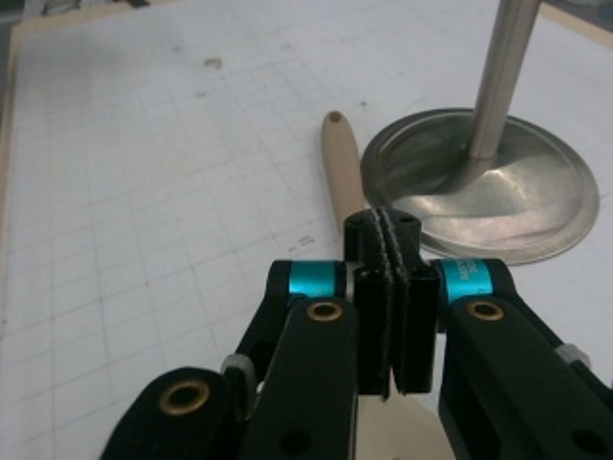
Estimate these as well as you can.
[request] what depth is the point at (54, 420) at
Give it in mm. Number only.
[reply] 184
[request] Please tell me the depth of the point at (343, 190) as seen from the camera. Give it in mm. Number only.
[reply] 239
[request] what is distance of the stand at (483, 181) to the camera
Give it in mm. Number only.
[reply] 239
